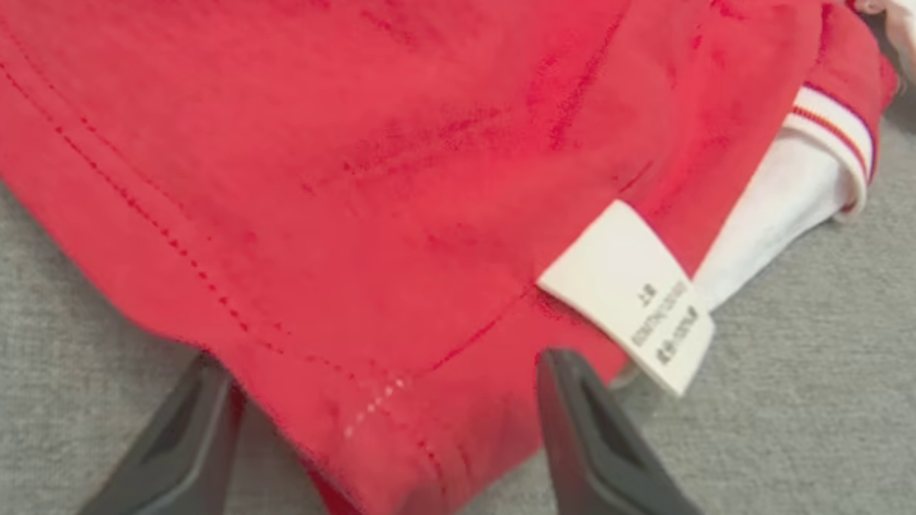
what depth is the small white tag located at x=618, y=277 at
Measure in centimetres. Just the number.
13.1
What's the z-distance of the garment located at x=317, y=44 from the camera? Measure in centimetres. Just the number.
14.4
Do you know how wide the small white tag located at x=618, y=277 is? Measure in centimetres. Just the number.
3.0
